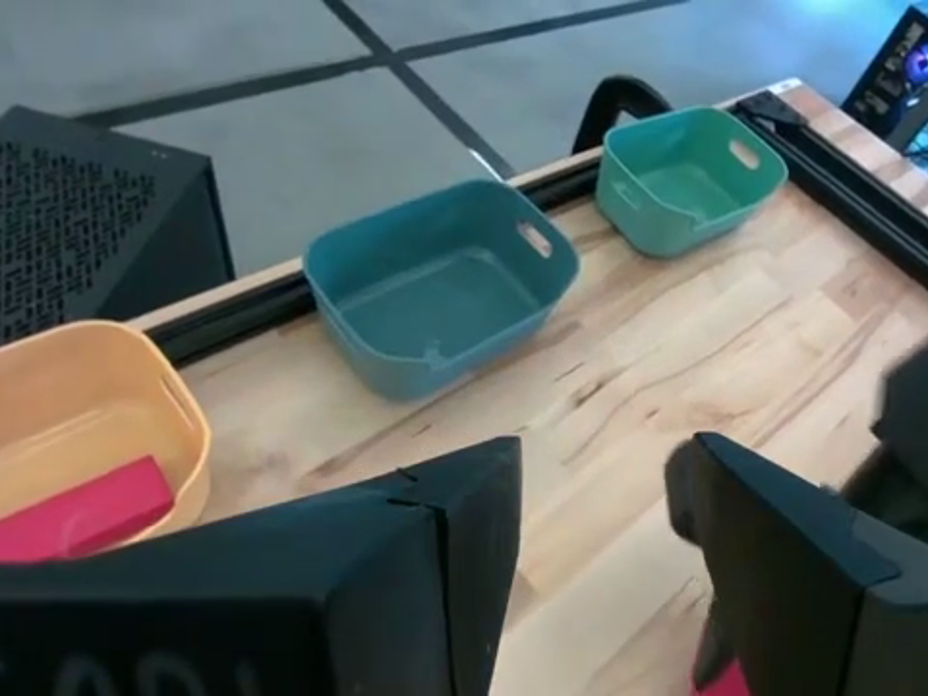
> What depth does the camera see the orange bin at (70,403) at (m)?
About 0.311 m.
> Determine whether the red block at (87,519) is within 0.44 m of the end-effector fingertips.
Yes.
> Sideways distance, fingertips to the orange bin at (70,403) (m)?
Left: 0.250 m.
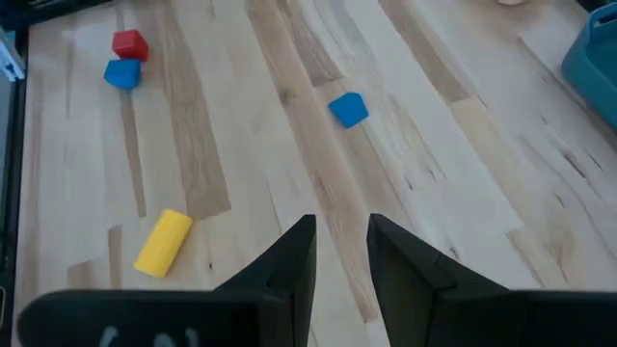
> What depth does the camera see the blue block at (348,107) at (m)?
About 0.353 m.
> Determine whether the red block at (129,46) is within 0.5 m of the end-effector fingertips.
Yes.
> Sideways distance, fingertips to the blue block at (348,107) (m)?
Right: 0.028 m.
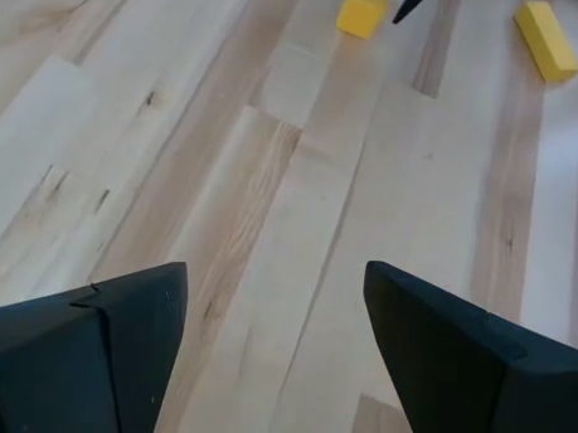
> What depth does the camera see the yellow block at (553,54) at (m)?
About 0.341 m.
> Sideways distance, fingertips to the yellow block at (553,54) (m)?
Right: 0.254 m.
